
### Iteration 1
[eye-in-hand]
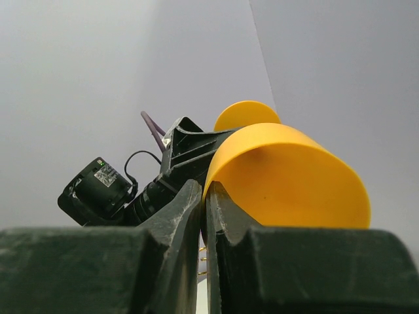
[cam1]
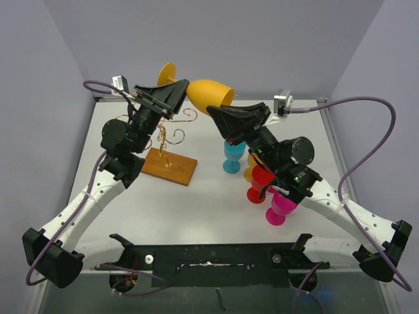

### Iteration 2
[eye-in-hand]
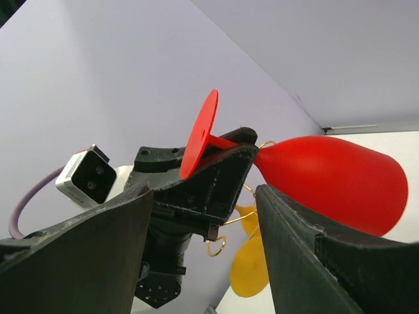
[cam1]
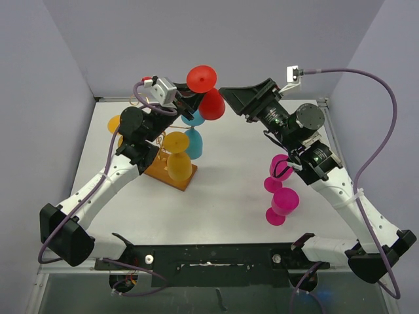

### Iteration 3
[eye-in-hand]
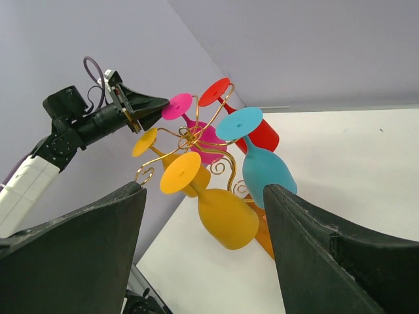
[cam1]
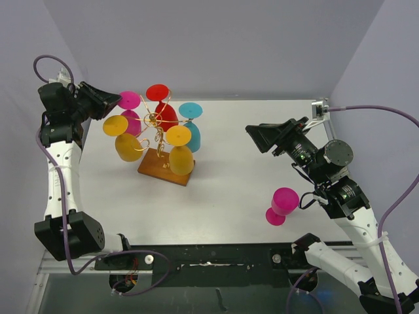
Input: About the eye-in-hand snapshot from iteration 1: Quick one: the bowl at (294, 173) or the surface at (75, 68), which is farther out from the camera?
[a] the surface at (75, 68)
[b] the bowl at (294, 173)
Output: [a]
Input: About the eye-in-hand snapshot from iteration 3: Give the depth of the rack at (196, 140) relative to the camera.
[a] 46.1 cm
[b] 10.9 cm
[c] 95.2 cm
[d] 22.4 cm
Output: [a]
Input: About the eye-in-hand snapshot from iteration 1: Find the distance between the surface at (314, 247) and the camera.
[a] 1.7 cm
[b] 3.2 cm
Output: [b]
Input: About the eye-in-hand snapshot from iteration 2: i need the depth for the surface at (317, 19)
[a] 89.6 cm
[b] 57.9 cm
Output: [b]
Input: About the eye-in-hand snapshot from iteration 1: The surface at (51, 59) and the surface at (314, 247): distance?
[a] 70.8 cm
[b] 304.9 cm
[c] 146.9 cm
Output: [a]
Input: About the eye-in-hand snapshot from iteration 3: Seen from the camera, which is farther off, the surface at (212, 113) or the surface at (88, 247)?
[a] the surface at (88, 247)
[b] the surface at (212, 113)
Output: [b]
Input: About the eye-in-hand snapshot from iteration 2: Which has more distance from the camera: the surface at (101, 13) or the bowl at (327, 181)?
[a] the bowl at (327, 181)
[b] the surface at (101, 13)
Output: [b]
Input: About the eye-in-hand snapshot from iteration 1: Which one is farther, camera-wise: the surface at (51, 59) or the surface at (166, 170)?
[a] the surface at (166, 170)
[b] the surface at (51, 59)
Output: [b]
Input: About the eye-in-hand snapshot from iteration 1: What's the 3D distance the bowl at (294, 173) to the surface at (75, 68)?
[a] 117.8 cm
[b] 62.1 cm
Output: [b]
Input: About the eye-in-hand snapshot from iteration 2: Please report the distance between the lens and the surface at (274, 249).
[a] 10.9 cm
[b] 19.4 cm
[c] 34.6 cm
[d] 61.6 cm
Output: [a]
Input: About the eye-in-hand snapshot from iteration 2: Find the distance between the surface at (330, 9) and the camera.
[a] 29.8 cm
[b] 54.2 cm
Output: [b]
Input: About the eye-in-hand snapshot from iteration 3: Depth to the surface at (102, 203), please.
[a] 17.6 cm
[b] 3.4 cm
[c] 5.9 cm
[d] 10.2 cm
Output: [d]
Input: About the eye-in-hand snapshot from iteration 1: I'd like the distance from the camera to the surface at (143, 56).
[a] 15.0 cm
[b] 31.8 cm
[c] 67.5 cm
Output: [c]
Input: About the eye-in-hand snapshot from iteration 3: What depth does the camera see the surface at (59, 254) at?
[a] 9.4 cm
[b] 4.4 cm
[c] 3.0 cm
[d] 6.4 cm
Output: [d]
